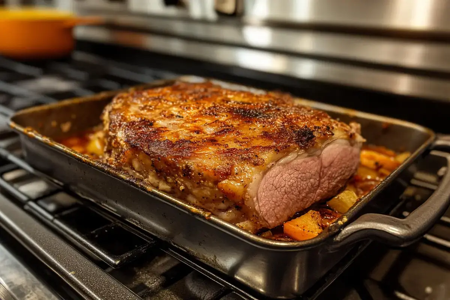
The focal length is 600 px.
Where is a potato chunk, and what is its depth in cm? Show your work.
Position in the image: (343, 201)
Opposite edges: (331, 207), (356, 194)
Size in the image = √((356 − 331)² + (207 − 194)²) = 28 px
Actual size ≈ 2.5 cm
Distance from the camera = focal length × actual size ÷ size in the image = 600 × 2.5 ÷ 28 = 53.6 cm
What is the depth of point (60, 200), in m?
0.558
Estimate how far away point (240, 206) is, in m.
0.461
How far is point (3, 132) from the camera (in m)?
0.666
